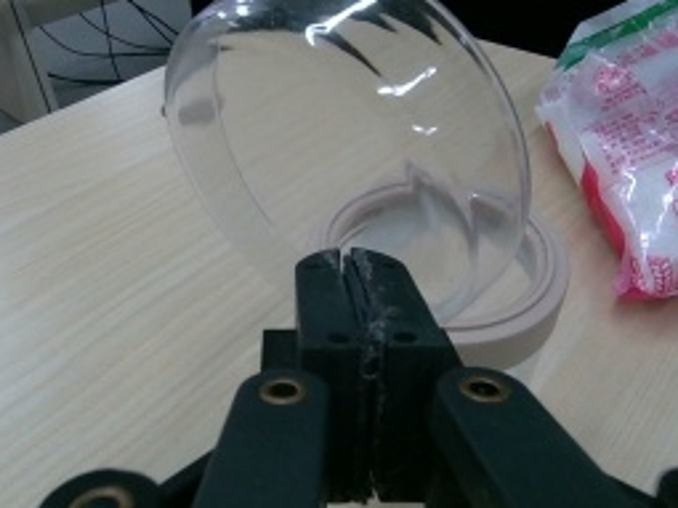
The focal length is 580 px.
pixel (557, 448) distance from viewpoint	2.5 inches
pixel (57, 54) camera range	71.5 inches
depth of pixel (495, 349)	6.2 inches
